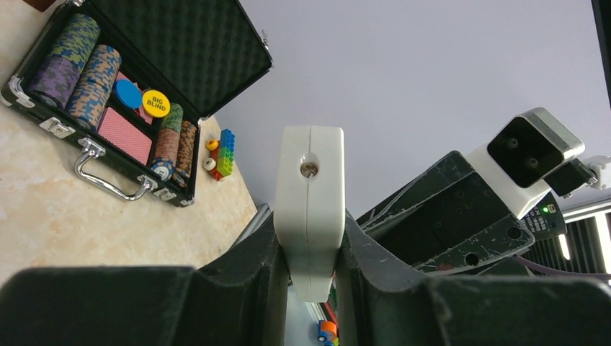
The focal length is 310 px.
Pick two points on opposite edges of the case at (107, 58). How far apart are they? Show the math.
Actual size: about 31.1 cm
Edges: (46, 23), (206, 117)
Size in pixels = sqrt((206 - 46)^2 + (117 - 23)^2) = 186 px
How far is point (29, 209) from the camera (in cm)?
34.1
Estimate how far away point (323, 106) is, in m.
0.86
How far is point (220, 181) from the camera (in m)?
0.75
